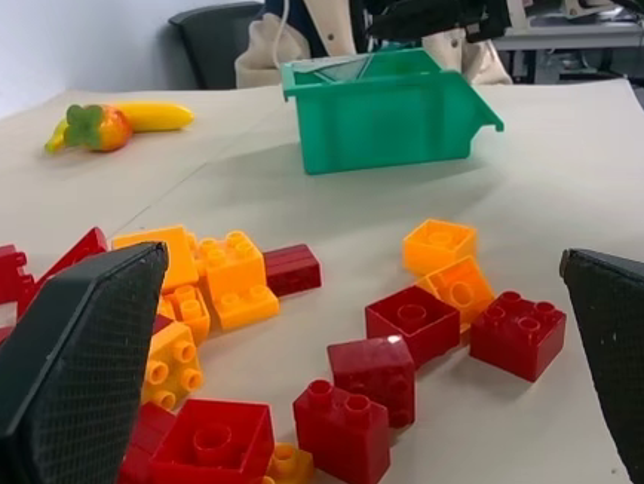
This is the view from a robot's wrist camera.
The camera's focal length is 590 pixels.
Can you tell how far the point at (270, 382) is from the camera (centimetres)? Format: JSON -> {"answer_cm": 26.5}
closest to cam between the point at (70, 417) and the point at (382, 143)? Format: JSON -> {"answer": "point at (70, 417)"}
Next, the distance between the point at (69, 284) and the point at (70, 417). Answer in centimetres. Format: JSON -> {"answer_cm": 1.8}
